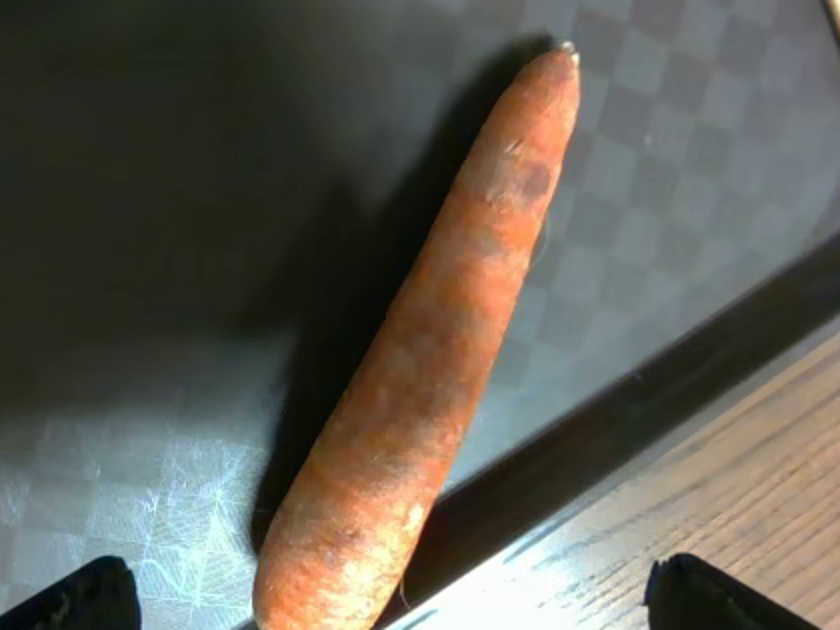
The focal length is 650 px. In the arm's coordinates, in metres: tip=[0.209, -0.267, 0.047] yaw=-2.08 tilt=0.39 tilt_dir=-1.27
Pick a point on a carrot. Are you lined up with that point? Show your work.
Carrot: pixel (353, 513)
Spot straight below the gripper: (347, 520)
Error right in the image ~ 0.002 m
Error up in the image ~ 0.001 m
Image right, in the arm's axes = (cos(yaw), sin(yaw)) = (cos(-2.08), sin(-2.08)) = (-0.487, -0.873)
Image up, in the arm's axes = (-sin(yaw), cos(yaw)) = (0.873, -0.487)
Move = error right * image right + error up * image up = 0.002 * (-0.487, -0.873) + 0.001 * (0.873, -0.487) = (0.000, -0.002) m
Goal = tip + move = (0.209, -0.267) + (0.000, -0.002) = (0.209, -0.269) m
Distance to move = sqrt(0.000**2 + (-0.002)**2) = 0.002 m
Lined up (within 0.02 m)? 0.002 < 0.02, so yes
